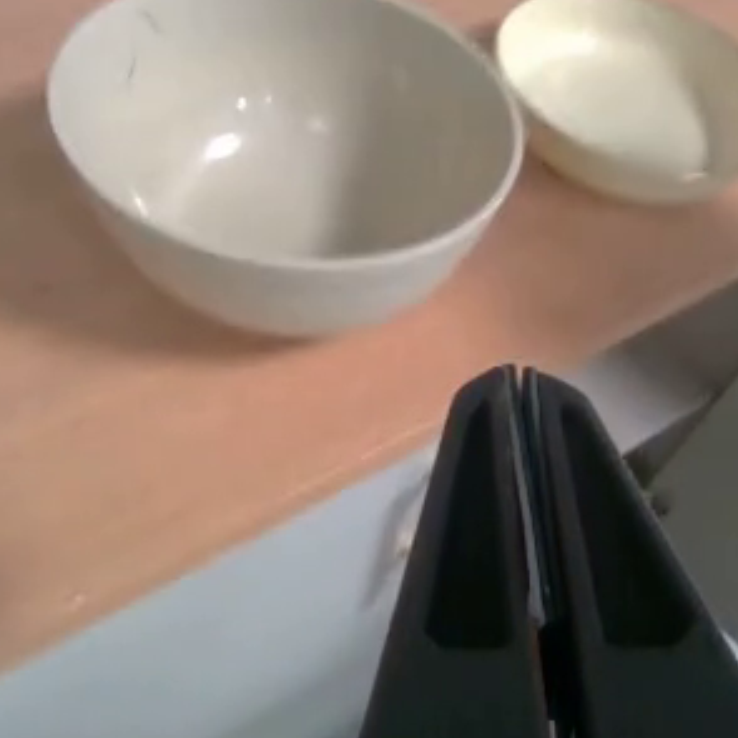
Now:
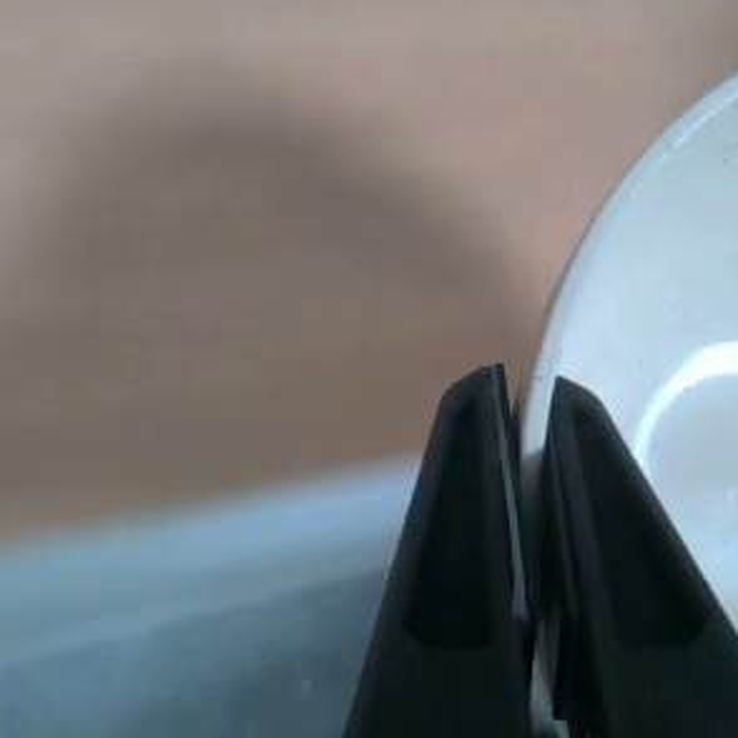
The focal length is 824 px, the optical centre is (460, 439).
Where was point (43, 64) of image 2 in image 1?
out of view
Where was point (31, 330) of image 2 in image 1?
out of view
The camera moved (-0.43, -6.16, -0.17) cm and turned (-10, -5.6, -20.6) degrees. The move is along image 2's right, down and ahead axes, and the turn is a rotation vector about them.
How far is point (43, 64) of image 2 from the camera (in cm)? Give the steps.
Match in image 1: out of view, so can't triangulate
Estimated depth ≈ 24.9 cm
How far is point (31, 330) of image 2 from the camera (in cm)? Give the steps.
Match in image 1: out of view, so can't triangulate
Estimated depth ≈ 24.2 cm
